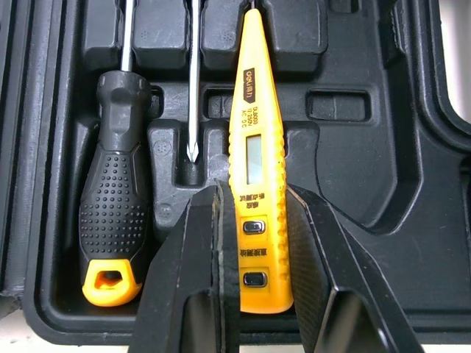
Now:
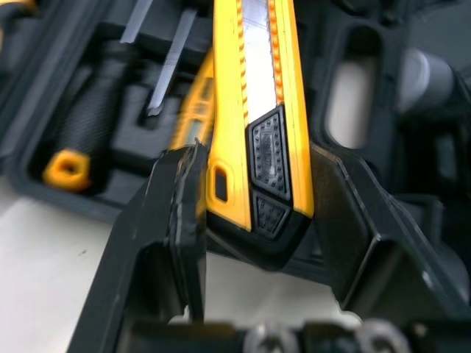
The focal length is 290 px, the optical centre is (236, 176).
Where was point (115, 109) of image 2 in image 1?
[143, 172]
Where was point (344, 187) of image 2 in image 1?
on the gripper
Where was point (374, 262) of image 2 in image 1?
on the gripper
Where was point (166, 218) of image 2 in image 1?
on the gripper
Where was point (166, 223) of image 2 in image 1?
on the gripper
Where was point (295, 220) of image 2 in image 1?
moved
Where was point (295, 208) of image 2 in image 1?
moved
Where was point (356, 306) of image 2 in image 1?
on the gripper
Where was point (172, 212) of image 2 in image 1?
on the gripper
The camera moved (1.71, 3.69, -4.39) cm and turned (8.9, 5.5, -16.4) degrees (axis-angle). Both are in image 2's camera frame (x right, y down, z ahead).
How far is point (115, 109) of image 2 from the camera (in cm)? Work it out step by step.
Same point in image 1: (143, 172)
Lens distortion: small
With the camera's turn undone = (143, 172) rotated by (-8.9, -5.5, 16.4) degrees = (110, 186)
Shift in y = 186 − 109 = 77 px
Pixels from centre = 186 − 176 = 10 px
Depth = (focal length × move down − pixels from centre × move ahead) ÷ shift = (290 × 3.69 − 10 × (-4.39)) ÷ 77 = (1070.1 − (-43.9)) ÷ 77 = 1114 ÷ 77 = 14.5 cm
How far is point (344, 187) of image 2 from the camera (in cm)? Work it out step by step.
Same point in image 1: it moves with the camera, so can't triangulate
Depth by eye ≈ 7.0 cm
